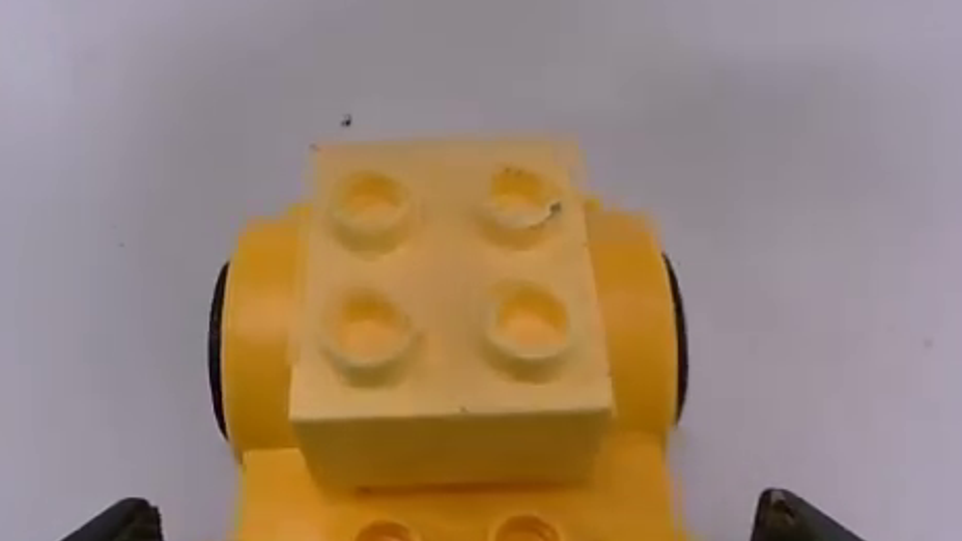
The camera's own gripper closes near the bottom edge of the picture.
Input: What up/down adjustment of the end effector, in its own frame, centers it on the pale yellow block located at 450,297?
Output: up: 2.9 centimeters
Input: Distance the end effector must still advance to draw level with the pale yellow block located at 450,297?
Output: 0.6 centimeters
